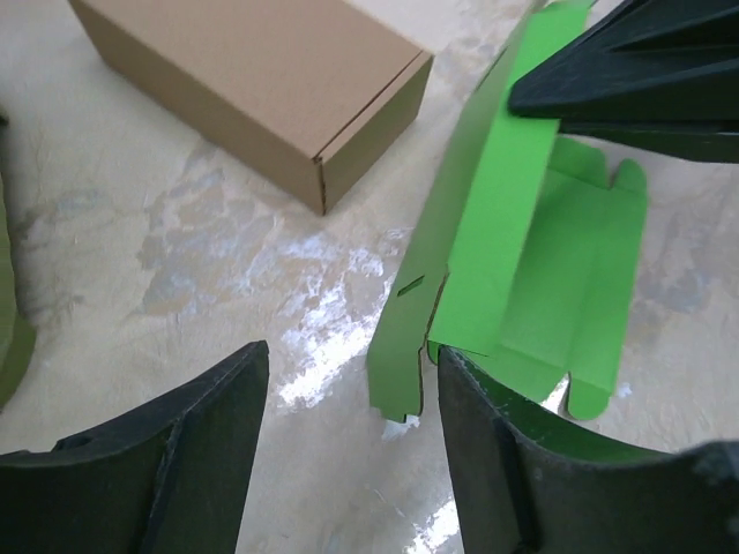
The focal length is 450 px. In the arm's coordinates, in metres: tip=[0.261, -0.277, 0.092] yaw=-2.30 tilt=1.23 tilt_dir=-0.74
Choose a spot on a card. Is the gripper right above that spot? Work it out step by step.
Card: pixel (508, 231)
Spot straight below the gripper: (352, 392)
Gap right in the picture ~ 0.055 m
Gap up in the picture ~ 0.042 m
Picture right, in the arm's axes = (cos(yaw), sin(yaw)) = (cos(-2.30), sin(-2.30)) = (-0.666, -0.746)
Picture up, in the arm's axes = (-sin(yaw), cos(yaw)) = (0.746, -0.666)
Move = gap right * picture right + gap up * picture up = 0.055 * (-0.666, -0.746) + 0.042 * (0.746, -0.666) = (-0.005, -0.069) m
Target = tip + move = (0.261, -0.277) + (-0.005, -0.069) = (0.256, -0.346) m
Length of the move = sqrt((-0.005)**2 + (-0.069)**2) = 0.069 m
Lined up (within 0.02 m)? 0.069 >= 0.02, so no
